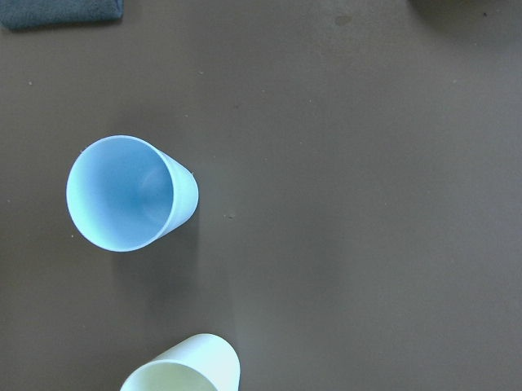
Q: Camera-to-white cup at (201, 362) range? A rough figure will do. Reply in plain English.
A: Looks like 0.25 meters.
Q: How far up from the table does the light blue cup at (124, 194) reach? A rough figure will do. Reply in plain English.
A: Its top is 0.08 meters up.
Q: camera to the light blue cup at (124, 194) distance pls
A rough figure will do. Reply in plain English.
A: The depth is 0.31 meters.
